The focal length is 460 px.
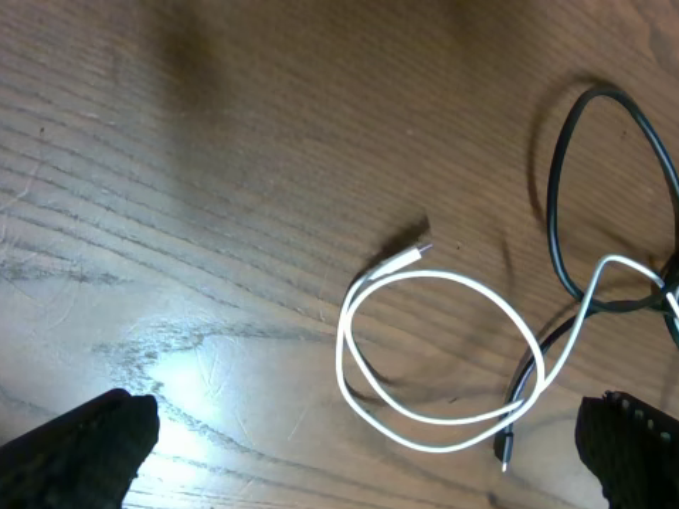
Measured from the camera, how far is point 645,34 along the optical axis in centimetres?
20.8

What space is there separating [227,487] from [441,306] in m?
0.14

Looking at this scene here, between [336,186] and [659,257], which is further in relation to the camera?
[659,257]

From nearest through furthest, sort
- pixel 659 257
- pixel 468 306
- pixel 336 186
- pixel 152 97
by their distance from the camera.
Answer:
1. pixel 152 97
2. pixel 336 186
3. pixel 468 306
4. pixel 659 257

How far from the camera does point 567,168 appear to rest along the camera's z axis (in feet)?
0.72

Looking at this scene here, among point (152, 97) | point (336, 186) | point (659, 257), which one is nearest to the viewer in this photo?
point (152, 97)

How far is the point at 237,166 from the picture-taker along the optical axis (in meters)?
0.18

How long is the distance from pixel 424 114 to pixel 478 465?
0.21 meters

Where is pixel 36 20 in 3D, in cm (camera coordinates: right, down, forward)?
(-9.7, -7.5, 15.4)

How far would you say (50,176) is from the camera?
0.553ft

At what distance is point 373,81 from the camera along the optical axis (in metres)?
0.18

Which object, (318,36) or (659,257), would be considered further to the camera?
(659,257)

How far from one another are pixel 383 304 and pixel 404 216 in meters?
0.04

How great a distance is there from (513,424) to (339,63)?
0.22 m

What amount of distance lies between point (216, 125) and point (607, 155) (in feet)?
0.61

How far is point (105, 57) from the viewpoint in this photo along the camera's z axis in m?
0.16

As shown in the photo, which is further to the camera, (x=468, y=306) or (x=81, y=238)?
(x=468, y=306)

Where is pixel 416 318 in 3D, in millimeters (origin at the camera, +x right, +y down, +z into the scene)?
(38, 31, 225)

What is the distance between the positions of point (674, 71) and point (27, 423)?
33.6 cm

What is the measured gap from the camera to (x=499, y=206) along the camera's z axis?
21.7 cm

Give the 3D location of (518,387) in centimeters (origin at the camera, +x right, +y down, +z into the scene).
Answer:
(10.2, 7.6, 25.5)

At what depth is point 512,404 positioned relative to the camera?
258 mm

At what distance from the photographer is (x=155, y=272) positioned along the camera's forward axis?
18.8 centimetres
